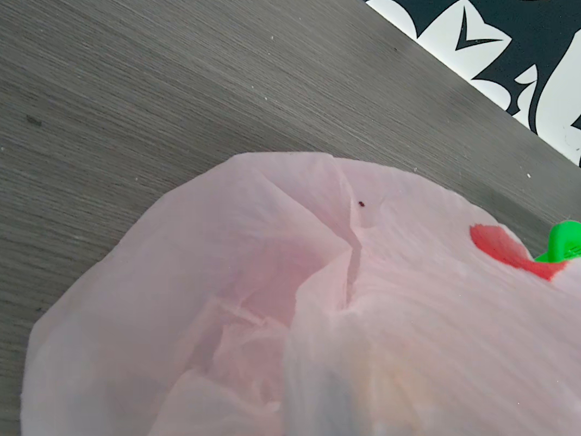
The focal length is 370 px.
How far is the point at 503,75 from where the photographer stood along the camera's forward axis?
0.560 m

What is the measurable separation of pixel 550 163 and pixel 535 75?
14.5 centimetres

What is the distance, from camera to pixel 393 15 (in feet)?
1.671

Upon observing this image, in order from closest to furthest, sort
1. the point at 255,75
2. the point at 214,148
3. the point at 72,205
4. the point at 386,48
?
the point at 72,205, the point at 214,148, the point at 255,75, the point at 386,48

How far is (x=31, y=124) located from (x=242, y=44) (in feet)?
0.602

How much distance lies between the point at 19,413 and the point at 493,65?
0.660m

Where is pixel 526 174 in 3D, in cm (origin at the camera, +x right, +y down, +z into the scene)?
(36.7, -6.4, 53.4)

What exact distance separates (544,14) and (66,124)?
594 mm

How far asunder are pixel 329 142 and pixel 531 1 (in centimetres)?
38.0

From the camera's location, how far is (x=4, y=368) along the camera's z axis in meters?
0.195

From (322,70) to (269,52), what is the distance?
0.063 metres

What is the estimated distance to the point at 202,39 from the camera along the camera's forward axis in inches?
12.49

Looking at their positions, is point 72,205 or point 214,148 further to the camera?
point 214,148

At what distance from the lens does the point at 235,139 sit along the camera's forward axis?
0.987ft

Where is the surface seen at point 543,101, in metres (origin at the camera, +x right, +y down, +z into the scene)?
(0.441, -0.189, 0.586)

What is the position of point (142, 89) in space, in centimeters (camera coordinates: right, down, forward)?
(-10.9, -9.0, 27.5)

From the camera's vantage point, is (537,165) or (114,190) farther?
(537,165)

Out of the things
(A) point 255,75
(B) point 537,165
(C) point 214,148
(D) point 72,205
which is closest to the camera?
(D) point 72,205

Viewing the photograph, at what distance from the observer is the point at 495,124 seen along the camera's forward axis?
537mm

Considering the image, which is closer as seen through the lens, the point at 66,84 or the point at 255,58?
the point at 66,84

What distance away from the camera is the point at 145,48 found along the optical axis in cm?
28.8

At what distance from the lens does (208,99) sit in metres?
0.300

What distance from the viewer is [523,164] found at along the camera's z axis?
538 millimetres
